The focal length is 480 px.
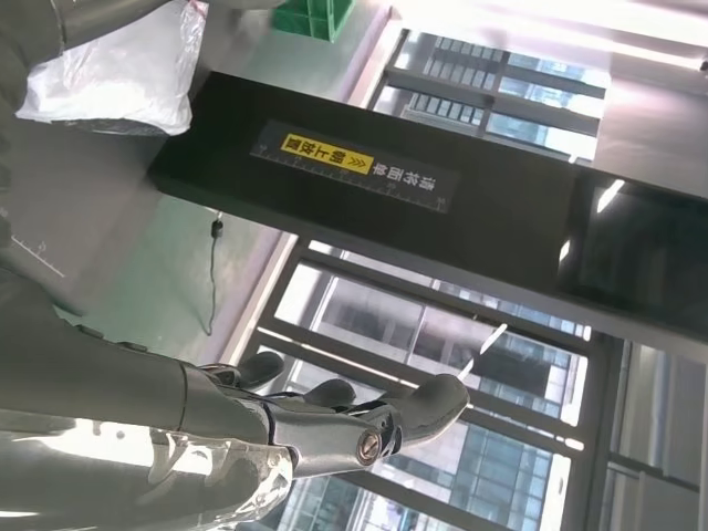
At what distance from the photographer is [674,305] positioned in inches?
13.81

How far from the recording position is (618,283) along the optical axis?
357 millimetres

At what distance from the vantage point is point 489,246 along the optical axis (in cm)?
37.3

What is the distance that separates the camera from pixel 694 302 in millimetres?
351
